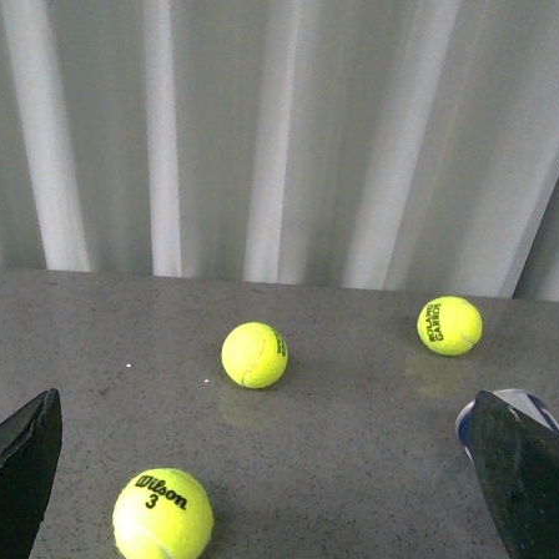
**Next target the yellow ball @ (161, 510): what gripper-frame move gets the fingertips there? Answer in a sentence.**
Seen from the gripper's frame, the fingertips reach the yellow ball @ (161, 510) by moving 4.4 cm to the left, 21.0 cm down and 13.8 cm forward.

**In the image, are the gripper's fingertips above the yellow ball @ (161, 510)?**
Yes.

